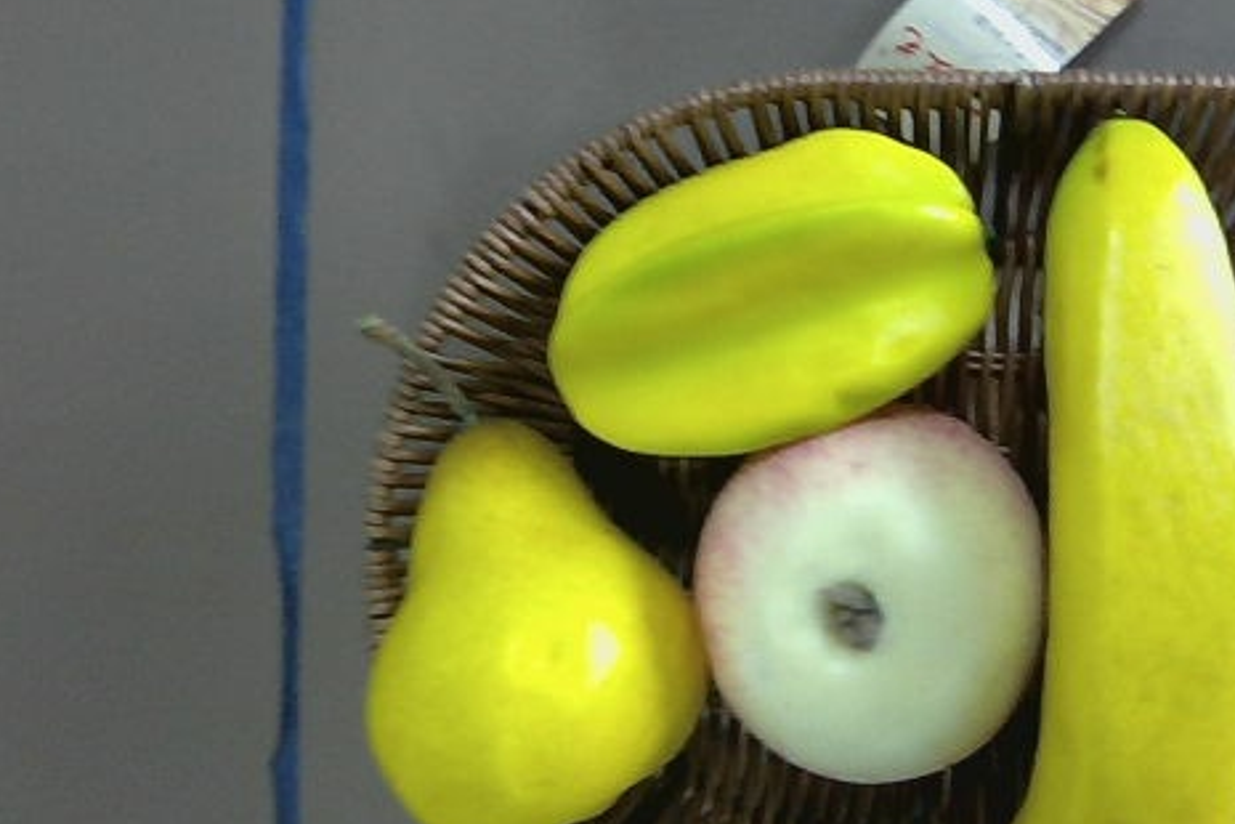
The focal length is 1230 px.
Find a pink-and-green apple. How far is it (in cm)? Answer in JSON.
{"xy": [869, 556], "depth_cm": 24.8}
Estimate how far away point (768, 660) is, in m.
0.25
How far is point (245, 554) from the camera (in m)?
0.35
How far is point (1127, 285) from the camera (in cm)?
24.3
